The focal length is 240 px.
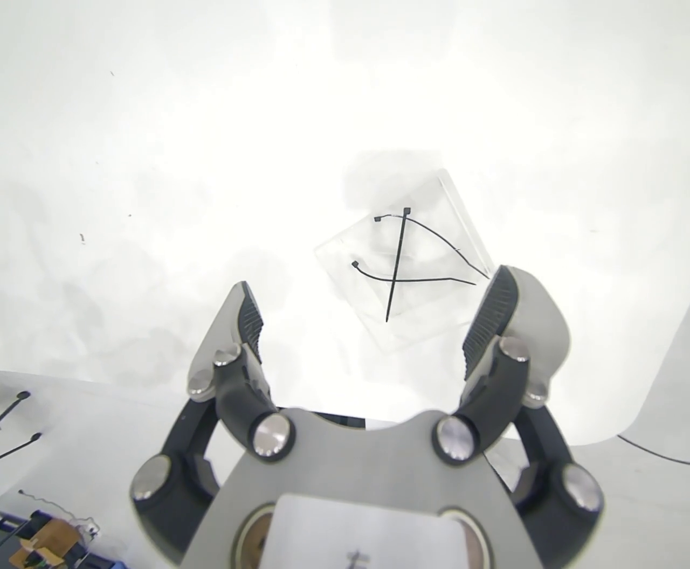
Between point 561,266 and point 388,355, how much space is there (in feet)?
0.51

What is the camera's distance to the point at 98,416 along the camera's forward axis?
5.766 ft

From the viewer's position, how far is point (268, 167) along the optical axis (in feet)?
0.61

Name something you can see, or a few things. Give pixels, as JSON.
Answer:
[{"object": "clear square tray", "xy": [463, 215]}]

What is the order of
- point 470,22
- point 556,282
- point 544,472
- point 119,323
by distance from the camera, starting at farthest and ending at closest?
1. point 119,323
2. point 556,282
3. point 470,22
4. point 544,472

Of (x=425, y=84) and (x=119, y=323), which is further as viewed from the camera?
(x=119, y=323)

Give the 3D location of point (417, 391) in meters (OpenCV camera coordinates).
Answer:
(0.051, 0.124, 0.236)

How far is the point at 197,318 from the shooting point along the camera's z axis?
0.852ft

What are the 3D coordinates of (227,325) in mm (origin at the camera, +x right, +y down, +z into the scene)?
(-55, 23, 95)

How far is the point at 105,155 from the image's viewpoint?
0.21m

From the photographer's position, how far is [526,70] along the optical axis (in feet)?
0.45

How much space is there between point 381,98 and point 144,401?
88.47 inches

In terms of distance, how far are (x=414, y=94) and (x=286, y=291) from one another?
183 mm

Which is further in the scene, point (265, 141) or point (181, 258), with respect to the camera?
point (181, 258)

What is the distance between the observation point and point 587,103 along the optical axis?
0.14 metres

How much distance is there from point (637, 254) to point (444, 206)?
0.13 m

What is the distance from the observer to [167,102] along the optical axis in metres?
0.18

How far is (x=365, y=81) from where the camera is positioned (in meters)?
0.15
